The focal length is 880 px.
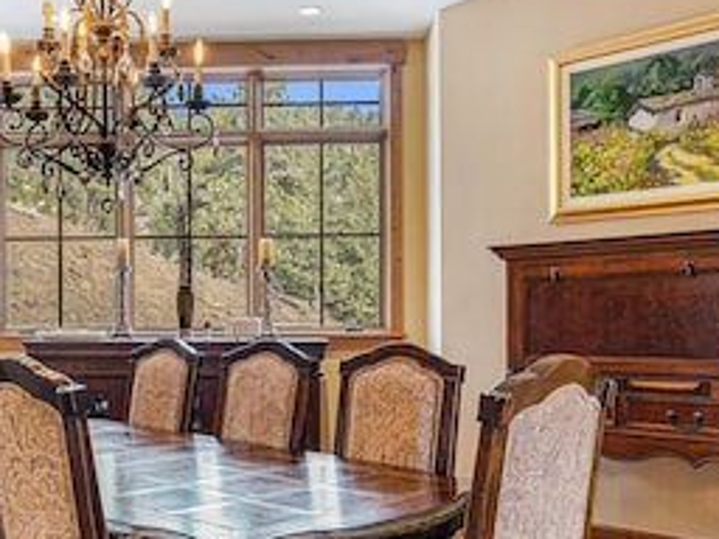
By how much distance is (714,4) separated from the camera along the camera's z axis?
13.7ft

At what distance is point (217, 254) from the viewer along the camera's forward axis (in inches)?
213

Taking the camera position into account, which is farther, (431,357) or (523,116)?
(523,116)

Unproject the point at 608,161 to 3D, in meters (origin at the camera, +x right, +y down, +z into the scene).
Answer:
(1.14, -0.50, 4.44)

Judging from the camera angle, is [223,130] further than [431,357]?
Yes

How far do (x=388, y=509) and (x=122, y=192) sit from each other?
3.81m

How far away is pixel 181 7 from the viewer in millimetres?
4922

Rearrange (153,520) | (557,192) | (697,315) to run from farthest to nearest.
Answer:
(557,192), (697,315), (153,520)

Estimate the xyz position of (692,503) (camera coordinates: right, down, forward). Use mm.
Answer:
(1445, 1054, 4105)

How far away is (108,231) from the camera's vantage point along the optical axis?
537cm

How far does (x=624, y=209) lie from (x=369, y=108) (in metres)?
1.84

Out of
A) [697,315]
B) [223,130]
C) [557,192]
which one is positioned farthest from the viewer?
[223,130]

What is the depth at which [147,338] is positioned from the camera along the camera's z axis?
16.1ft

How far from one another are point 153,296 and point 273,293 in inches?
29.8

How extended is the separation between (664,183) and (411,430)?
6.81 feet

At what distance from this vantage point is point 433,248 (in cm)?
528

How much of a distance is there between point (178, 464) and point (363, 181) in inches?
127

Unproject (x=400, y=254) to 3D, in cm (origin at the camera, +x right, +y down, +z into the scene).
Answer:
(22, -8, 547)

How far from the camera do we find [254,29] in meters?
5.35

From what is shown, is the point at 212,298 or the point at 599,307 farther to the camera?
the point at 212,298

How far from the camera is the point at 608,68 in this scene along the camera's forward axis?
446 centimetres

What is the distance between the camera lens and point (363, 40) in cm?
552

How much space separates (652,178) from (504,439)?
3020mm
